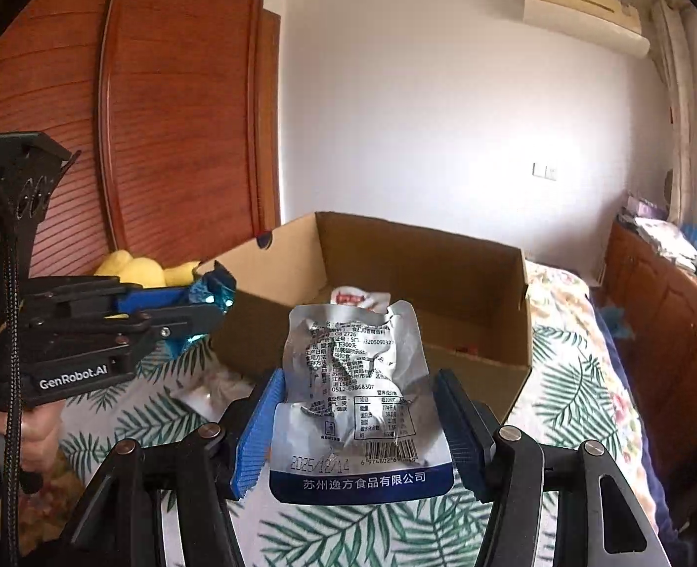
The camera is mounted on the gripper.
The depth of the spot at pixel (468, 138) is 169 centimetres.
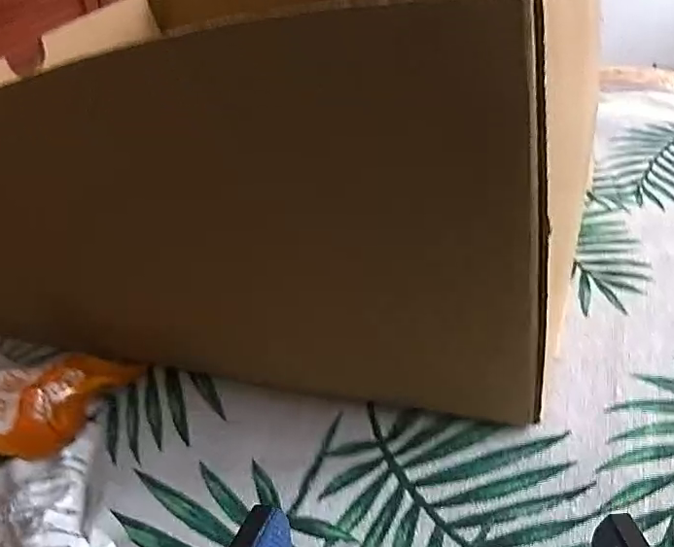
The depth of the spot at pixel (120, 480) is 18 centimetres.
